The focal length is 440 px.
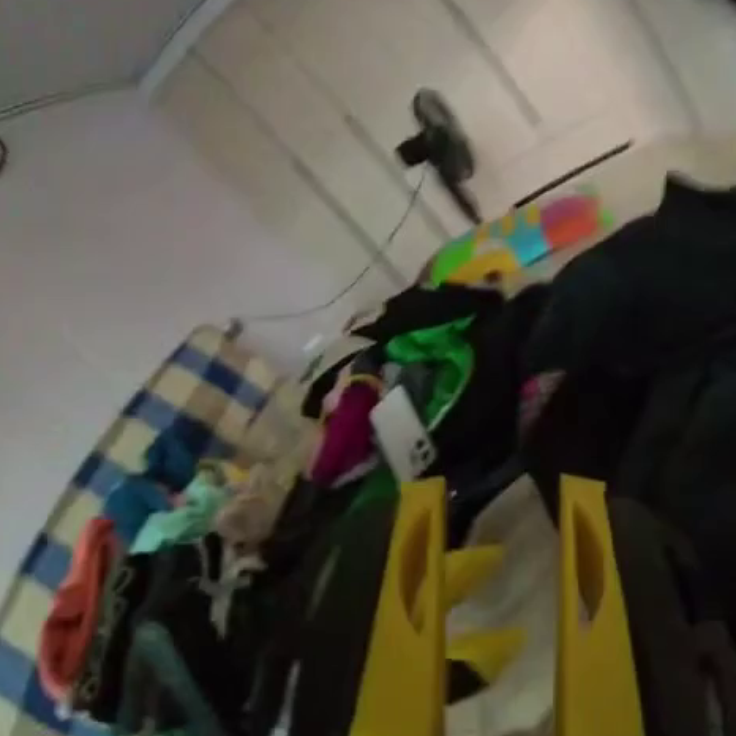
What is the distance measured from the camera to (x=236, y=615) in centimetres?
52.2

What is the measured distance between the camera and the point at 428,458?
633mm

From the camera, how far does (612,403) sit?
1.297ft

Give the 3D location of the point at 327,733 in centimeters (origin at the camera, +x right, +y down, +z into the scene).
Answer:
(-1.0, 5.4, 5.4)

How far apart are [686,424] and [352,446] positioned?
539 millimetres

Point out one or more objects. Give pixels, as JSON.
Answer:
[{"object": "fan", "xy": [436, 139]}]

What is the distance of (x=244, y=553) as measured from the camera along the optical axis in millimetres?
636

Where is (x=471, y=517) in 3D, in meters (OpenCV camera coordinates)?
(0.114, 0.168, 0.478)

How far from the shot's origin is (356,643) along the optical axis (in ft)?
0.224

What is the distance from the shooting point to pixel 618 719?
0.043 metres

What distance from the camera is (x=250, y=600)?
0.551 metres

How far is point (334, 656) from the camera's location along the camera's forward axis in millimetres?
67

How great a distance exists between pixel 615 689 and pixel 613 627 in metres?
0.013
